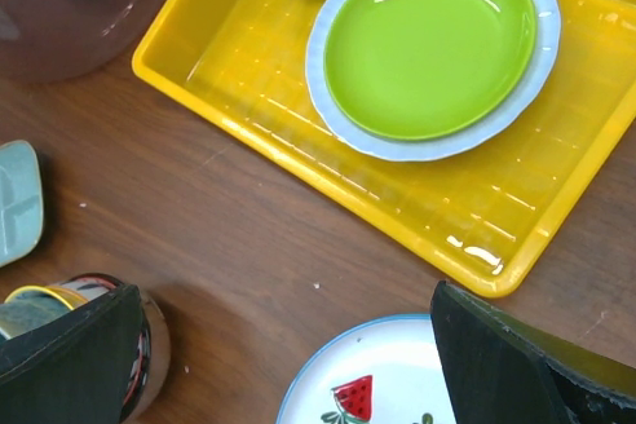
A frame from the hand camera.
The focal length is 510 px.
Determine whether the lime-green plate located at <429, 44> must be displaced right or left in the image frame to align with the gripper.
Left
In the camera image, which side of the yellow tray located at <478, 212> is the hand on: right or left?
Left
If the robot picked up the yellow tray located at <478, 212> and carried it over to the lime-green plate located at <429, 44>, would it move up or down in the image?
Up
